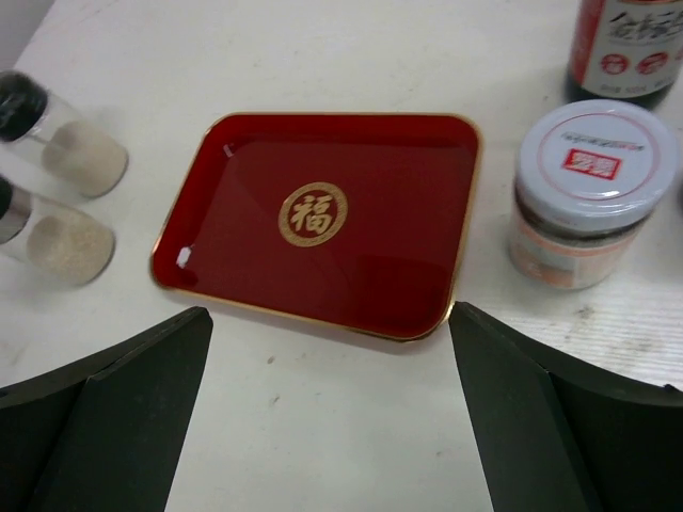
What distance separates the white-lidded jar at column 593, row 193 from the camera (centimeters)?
It's 17.0 cm away.
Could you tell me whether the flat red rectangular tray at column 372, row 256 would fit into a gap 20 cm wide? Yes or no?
yes
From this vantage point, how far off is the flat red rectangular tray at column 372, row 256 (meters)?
The camera is 0.294 m from the flat red rectangular tray at column 372, row 256.
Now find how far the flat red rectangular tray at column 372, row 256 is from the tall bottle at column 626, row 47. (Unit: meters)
Just about 0.188 m.
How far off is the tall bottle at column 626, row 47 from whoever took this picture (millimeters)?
Estimated at 226 mm.
